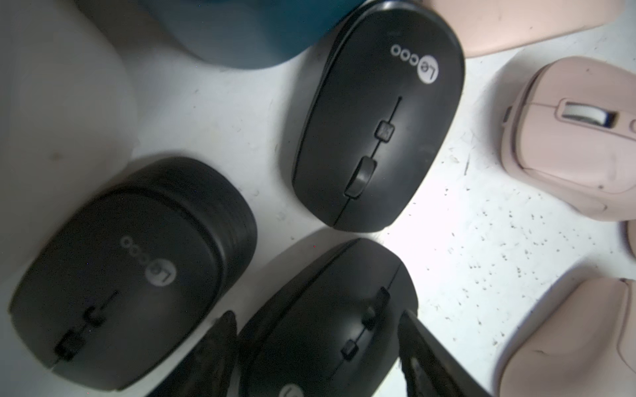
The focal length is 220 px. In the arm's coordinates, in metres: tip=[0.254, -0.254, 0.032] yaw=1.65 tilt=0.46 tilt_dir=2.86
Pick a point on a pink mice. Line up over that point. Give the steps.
Pink mice: pixel (567, 137)
Spot straight below the gripper: (309, 296)
Error right in the image ≈ 0.115 m
Error up in the image ≈ 0.073 m
Image right, in the arm's axes = (cos(yaw), sin(yaw)) = (cos(1.65), sin(1.65)) = (-0.079, 0.997)
Image up, in the arm's axes = (-sin(yaw), cos(yaw)) = (-0.997, -0.079)
Move = error right * image right + error up * image up = 0.115 * (-0.079, 0.997) + 0.073 * (-0.997, -0.079) = (-0.082, 0.109) m
New position = tip + move = (0.254, -0.254) + (-0.082, 0.109) = (0.172, -0.145) m
Distance to move = sqrt((-0.082)^2 + 0.109^2) = 0.136 m
Lined up to begin with (within 0.02 m)? 0.136 >= 0.02, so no
